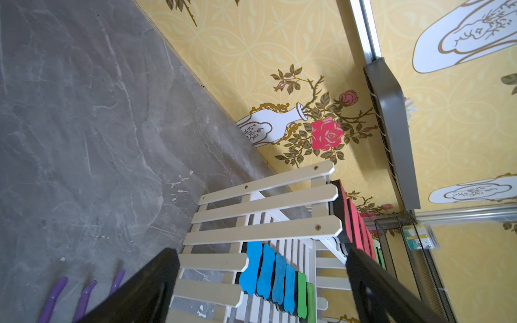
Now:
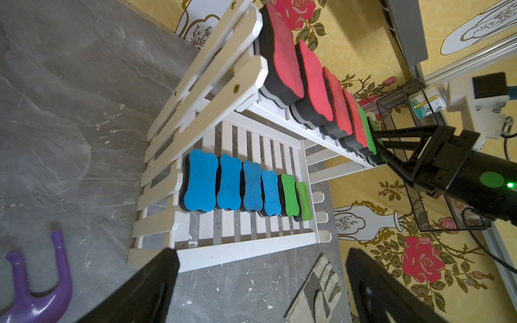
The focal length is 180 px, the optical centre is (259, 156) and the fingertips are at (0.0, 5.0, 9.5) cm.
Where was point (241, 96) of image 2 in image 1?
[321, 234]
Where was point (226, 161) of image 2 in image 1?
[266, 250]
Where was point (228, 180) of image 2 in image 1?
[265, 269]
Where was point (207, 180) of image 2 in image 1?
[253, 265]
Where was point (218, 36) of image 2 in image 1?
[298, 178]
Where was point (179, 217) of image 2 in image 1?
[241, 297]
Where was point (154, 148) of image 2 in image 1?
[206, 217]
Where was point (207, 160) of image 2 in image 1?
[256, 247]
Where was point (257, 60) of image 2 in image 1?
[336, 220]
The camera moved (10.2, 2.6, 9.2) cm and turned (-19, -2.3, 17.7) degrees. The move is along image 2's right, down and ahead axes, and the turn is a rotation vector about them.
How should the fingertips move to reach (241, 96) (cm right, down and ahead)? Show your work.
Same point in image 1: (321, 234)
Lens distortion: small
Without the rotation = (321, 234) rotated by (19, 2.3, -17.7) degrees = (336, 150)
Parallax in x = 336 − 241 = 95 px
Pixels from centre = 336 − 259 = 77 px
Depth = (focal length × move right − pixels from centre × move ahead) ÷ parallax = (180 × 10.2 − 77 × 9.2) ÷ 95 = (1836 − 708.4) ÷ 95 = 1127.6 ÷ 95 = 11.9 cm
Right of the camera ≈ -1.2 cm
Down from the camera ≈ -3.7 cm
From the fingertips = (right, down, depth) − fingertips = (-1.2, -3.7, 11.9) − (0.0, 5.0, 9.5) = (-1.2, -8.7, 2.4) cm
Between the fingers? no
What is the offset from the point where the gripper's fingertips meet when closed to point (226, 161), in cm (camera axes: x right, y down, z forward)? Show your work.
Same point in image 1: (266, 250)
Lens distortion: small
Without the rotation = (266, 250) rotated by (19, 2.3, -17.7) degrees = (289, 177)
Parallax in x = 289 − 226 = 63 px
Pixels from centre = 289 − 259 = 30 px
Depth = (focal length × move right − pixels from centre × move ahead) ÷ parallax = (180 × 10.2 − 30 × 9.2) ÷ 63 = (1836 − 276) ÷ 63 = 1560 ÷ 63 = 24.8 cm
Right of the camera = (x − centre x) × depth ÷ focal length = (226 − 259) × 24.8 ÷ 180 = -4.5 cm
Down from the camera = (y − centre y) × depth ÷ focal length = (161 − 156) × 24.8 ÷ 180 = 0.7 cm
From the fingertips = (right, down, depth) − fingertips = (-4.5, 0.7, 24.8) − (0.0, 5.0, 9.5) = (-4.5, -4.3, 15.3) cm
Between the fingers? no
